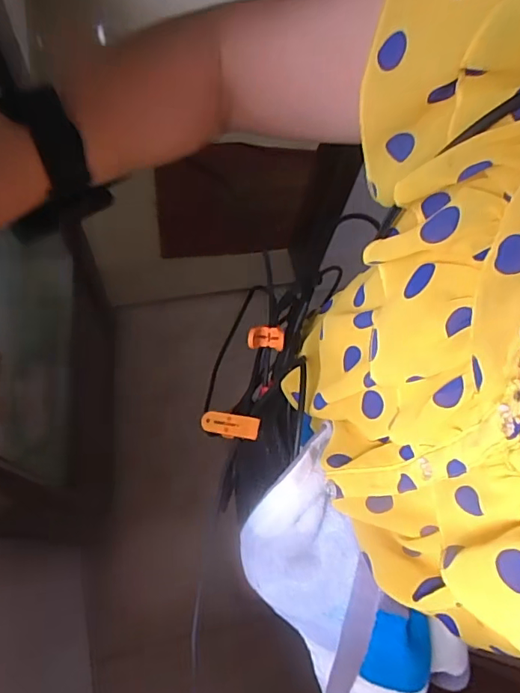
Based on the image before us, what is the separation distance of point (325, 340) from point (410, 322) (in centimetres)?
9.6

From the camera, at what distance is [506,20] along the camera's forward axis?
20.3cm

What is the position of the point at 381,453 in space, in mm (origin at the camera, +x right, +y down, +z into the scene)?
(81, 70, 336)

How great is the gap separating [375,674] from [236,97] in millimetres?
412

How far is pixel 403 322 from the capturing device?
0.275 meters

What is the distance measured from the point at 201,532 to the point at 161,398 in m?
0.622

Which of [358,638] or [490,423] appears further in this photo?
[358,638]

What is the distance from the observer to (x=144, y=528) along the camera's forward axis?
42.30 inches

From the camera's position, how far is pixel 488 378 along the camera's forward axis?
23.6cm

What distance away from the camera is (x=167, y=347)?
1.666 m

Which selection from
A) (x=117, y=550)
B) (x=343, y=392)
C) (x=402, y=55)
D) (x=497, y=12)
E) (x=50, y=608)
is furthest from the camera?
(x=117, y=550)

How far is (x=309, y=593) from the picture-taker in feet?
1.172

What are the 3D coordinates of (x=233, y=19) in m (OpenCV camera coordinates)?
(-0.017, -0.218, 0.334)

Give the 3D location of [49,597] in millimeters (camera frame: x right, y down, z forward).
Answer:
(-374, 446, 916)

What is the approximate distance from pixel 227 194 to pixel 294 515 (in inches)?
60.26

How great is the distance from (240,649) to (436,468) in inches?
35.33

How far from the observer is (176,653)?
0.960 m

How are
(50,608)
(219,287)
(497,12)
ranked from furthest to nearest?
(219,287), (50,608), (497,12)

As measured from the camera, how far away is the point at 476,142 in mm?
223

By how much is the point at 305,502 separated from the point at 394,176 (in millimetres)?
230

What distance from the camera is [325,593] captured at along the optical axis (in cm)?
35.4

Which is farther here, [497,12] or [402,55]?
[402,55]

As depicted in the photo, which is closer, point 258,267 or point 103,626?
point 103,626
